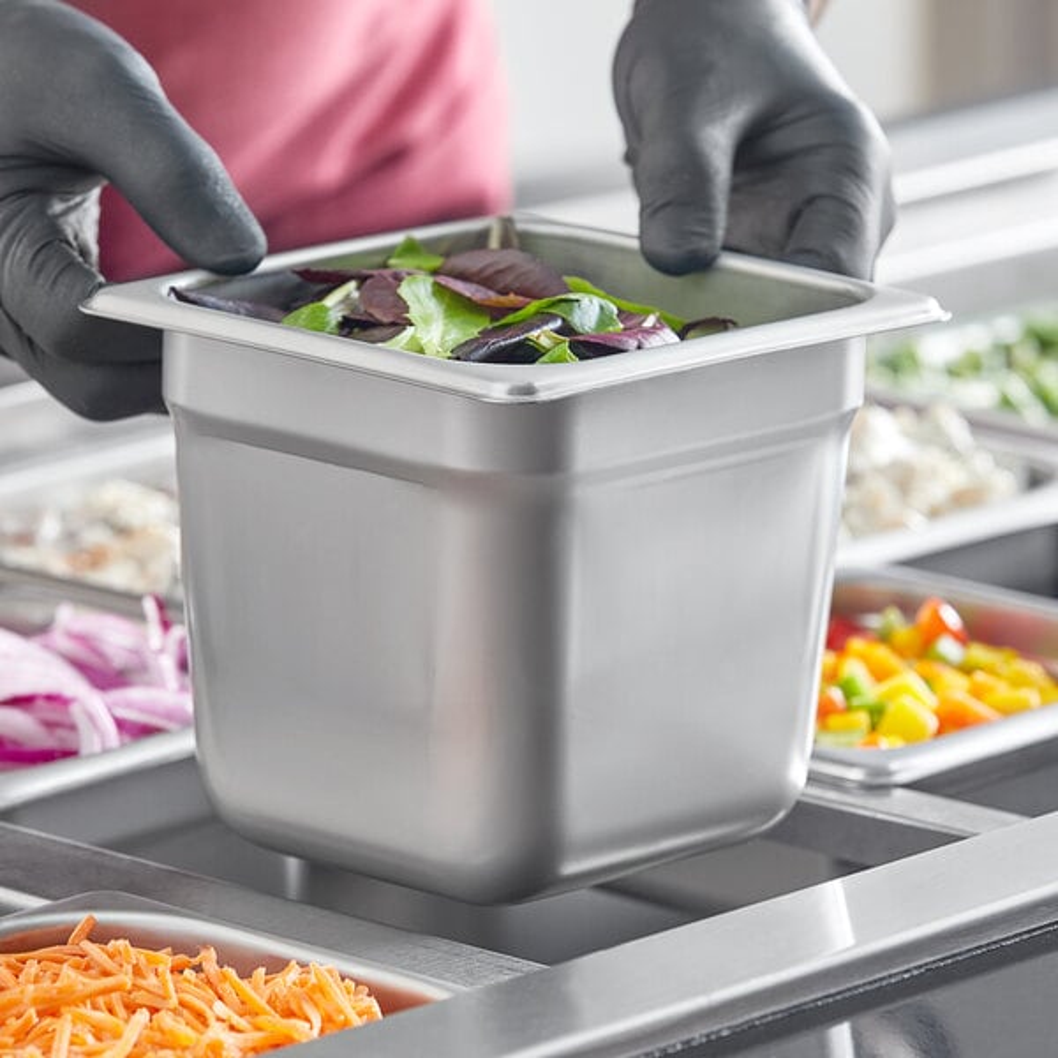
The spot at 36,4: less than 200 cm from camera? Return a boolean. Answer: True
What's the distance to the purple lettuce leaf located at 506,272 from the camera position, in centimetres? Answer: The purple lettuce leaf located at 506,272 sits about 110 cm away.
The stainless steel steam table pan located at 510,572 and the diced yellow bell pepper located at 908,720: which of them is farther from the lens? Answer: My answer is the diced yellow bell pepper.
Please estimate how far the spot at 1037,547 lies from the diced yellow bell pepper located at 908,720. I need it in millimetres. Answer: It's about 305 mm.
